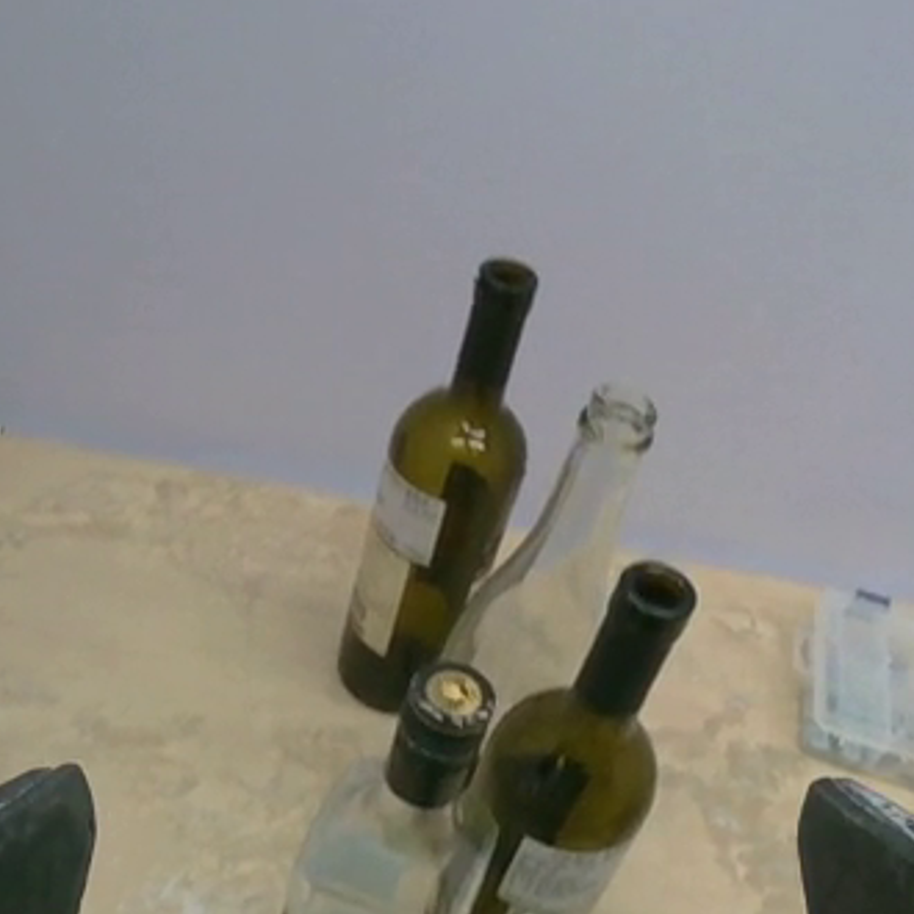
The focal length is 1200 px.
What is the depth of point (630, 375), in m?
0.821
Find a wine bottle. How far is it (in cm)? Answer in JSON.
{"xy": [458, 441], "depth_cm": 61.6}
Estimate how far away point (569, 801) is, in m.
0.481
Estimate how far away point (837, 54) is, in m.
0.679
